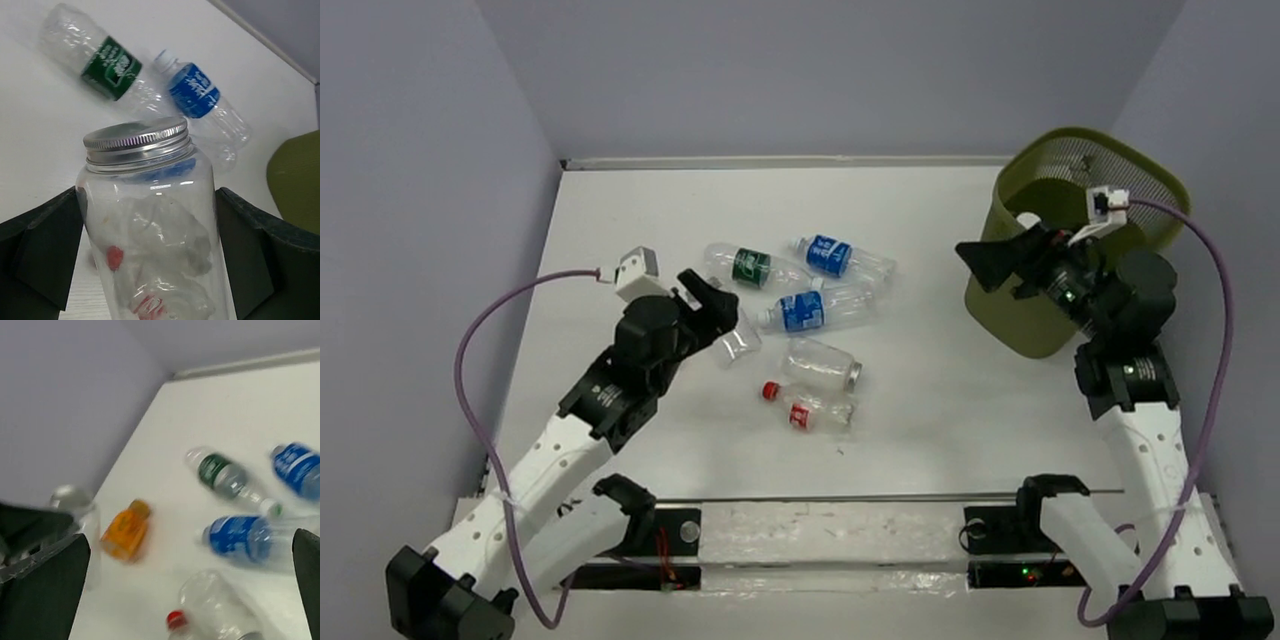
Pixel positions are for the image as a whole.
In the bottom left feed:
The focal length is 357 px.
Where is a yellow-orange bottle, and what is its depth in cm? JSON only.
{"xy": [127, 532], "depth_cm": 65.2}
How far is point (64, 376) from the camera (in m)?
0.835
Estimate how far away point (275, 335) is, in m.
0.705
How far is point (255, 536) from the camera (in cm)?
46.4
